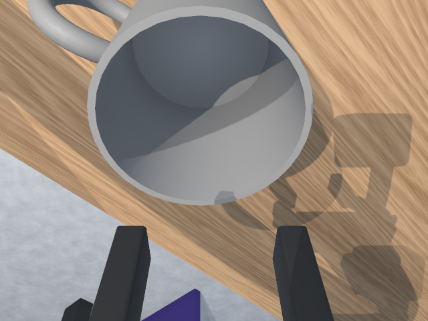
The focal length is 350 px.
Input: So which is further, the mug near (191, 94) or pixel (27, 272)? Tell me briefly.
Output: Pixel (27, 272).
Input: When you look at this photo, can you tell me which of the two, pixel (234, 162) or pixel (159, 279), is positioned farther away from the camera that took it? Tell me briefly.
Output: Pixel (159, 279) lies farther out.
Input: the depth at pixel (40, 275)? Tell me briefly.
Output: Estimated at 153 cm.
Input: does pixel (323, 273) exceed 18 cm in distance from the camera
Output: yes
Input: Work out how far pixel (336, 263) is from the camera's viewpoint. Tell me briefly.
Output: The camera is 35 cm from pixel (336, 263).
Input: Any idea how far the mug near (191, 94) is from pixel (323, 273)? Tell me briefly.
Output: Around 24 cm, point to point.
